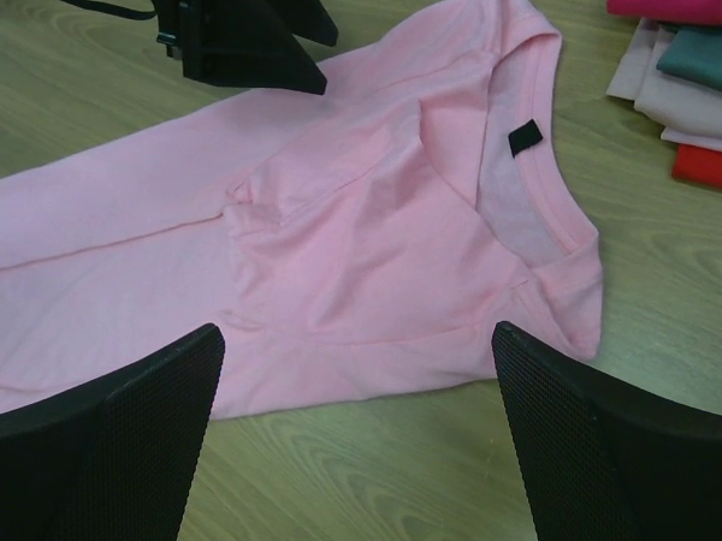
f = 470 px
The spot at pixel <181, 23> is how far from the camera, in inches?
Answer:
Roughly 10.2 in.
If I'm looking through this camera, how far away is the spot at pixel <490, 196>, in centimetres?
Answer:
Roughly 30.1 cm.
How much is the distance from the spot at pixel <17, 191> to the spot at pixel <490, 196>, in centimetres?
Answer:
Roughly 47.0 cm.
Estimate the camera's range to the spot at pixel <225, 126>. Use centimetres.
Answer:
Roughly 39.5 cm.
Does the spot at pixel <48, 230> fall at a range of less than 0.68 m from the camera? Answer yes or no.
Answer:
Yes.
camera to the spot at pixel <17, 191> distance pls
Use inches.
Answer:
Roughly 19.1 in.
